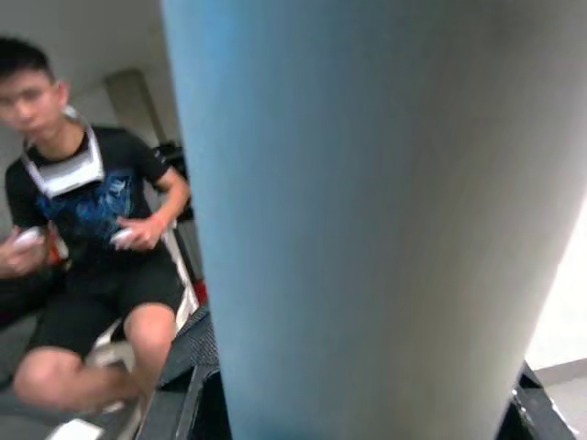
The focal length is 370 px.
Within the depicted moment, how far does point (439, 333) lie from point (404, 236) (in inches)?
0.60

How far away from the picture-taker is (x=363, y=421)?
0.061 meters

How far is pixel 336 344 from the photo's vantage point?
0.050 m

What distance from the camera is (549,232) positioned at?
47mm

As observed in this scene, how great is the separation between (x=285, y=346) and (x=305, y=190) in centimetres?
2.4

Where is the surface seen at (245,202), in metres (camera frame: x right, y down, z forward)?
(-0.006, -0.002, 0.047)

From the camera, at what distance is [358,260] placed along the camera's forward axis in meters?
0.045

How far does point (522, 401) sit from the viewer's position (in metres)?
0.074

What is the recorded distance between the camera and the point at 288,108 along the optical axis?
40mm

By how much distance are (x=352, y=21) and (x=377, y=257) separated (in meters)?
0.026

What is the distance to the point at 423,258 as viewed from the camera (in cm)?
4.4

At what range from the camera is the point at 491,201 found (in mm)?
42

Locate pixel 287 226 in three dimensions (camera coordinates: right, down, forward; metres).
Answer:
(-0.001, 0.001, 0.045)

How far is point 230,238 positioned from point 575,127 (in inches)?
1.71

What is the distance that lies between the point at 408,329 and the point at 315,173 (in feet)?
0.079

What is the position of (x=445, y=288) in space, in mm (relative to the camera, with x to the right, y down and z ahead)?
(19, 9, 45)

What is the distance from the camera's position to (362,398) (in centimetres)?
5.3
